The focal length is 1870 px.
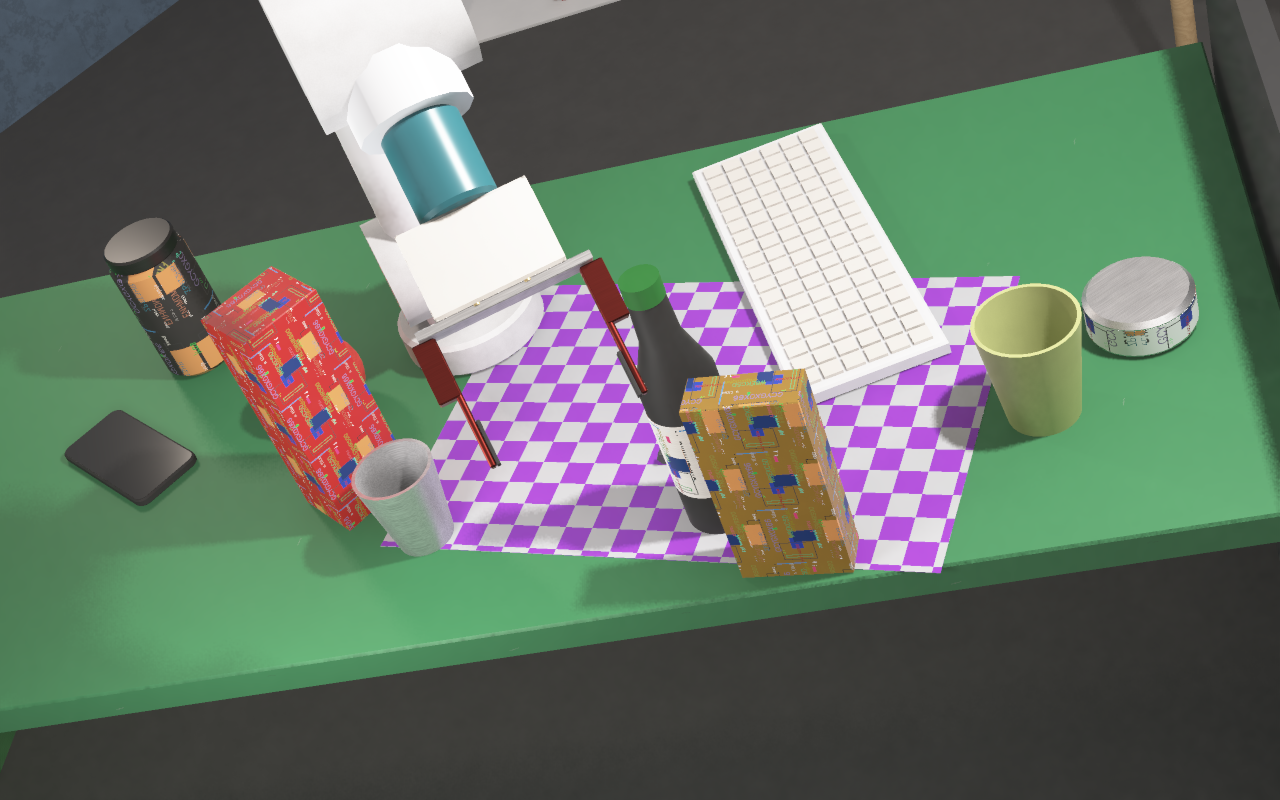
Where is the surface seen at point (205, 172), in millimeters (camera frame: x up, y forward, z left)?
(405, 3327, 774)

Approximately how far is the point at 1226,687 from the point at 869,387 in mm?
668

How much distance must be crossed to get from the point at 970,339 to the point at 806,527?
264 mm

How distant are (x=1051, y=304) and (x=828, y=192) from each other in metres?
0.341

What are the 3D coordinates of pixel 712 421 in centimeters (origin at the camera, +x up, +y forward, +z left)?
(-1.5, 126.7, -4.9)

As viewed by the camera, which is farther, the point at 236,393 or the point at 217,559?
the point at 236,393

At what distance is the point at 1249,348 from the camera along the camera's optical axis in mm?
1396

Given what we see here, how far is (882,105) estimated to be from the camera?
285.5cm

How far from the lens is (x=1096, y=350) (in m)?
1.443

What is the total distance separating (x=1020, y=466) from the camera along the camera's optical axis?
1.377 meters

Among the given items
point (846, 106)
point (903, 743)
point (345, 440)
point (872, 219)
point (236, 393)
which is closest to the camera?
point (345, 440)

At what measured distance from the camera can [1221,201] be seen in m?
1.527

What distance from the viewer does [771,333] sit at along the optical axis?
1550 millimetres

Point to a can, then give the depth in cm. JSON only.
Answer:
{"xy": [1140, 306], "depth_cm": 141.2}

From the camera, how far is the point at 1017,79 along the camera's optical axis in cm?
280.0

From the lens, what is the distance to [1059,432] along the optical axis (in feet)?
4.561

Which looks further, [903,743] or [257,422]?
[903,743]

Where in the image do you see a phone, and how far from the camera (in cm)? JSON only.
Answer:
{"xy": [130, 457], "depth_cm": 170.0}

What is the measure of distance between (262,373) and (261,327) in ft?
0.120
